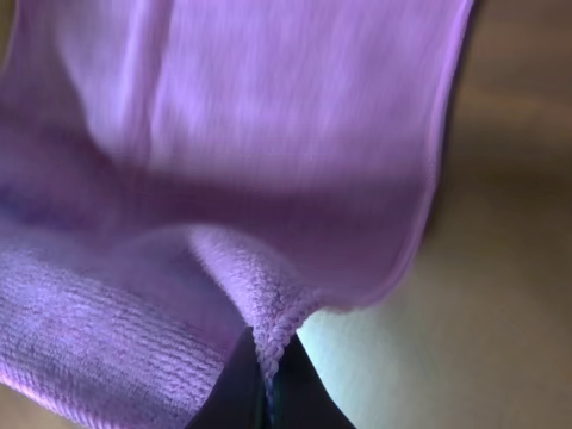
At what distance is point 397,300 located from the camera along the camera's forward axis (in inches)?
6.51

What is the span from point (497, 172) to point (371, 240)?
2.12 inches

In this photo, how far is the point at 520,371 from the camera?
148 mm

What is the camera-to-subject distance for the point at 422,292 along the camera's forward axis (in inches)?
6.36

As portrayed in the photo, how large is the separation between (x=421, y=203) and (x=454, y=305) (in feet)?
0.139

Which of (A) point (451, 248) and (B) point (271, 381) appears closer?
(B) point (271, 381)

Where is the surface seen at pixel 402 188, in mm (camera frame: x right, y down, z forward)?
(48, -11, 162)

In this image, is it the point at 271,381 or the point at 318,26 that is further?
the point at 318,26

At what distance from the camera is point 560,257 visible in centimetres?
14.3

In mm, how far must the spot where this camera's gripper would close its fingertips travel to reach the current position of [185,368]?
39

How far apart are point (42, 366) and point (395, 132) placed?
6.50 inches

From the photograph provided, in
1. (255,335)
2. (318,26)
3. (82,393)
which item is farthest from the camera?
(318,26)

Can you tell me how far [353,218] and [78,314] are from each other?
0.382 ft

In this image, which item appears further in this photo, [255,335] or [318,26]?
[318,26]

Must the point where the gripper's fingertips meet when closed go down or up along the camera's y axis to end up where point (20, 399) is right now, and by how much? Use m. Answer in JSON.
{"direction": "down", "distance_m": 0.101}

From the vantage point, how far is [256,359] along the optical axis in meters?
0.074

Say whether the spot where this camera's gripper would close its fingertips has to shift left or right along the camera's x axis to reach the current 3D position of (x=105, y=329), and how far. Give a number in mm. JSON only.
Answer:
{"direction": "left", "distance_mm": 58}

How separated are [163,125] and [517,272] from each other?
0.587 feet

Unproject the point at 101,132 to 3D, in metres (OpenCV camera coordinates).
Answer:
(-0.111, -0.049, 0.226)

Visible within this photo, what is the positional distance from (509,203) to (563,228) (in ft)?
0.061

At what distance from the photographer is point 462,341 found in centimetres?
15.6

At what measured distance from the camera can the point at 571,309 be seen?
0.142m

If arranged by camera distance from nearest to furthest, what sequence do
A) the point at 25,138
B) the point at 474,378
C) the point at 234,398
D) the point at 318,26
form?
1. the point at 234,398
2. the point at 474,378
3. the point at 318,26
4. the point at 25,138

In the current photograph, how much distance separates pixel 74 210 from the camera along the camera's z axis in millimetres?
212

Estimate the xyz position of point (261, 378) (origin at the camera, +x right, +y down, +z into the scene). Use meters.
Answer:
(-0.005, 0.030, 0.070)

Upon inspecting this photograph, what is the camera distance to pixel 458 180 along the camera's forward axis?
15.6 centimetres

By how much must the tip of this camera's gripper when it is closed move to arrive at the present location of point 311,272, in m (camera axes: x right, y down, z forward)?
(0.017, -0.010, 0.074)
